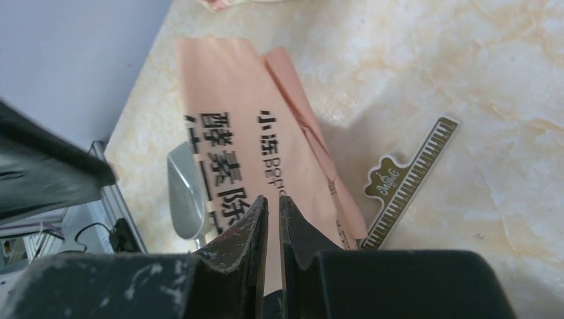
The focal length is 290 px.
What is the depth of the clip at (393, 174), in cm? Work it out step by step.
Real size ≈ 4.3 cm
Edges: (378, 165), (418, 190)
Apparent size = √((418 − 378)² + (190 − 165)²) = 47 px
Depth = focal length × real size ÷ apparent size = 290 × 4.3 ÷ 47 = 26.5 cm
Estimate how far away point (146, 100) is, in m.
0.54
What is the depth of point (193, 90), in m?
0.19
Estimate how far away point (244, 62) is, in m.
0.20
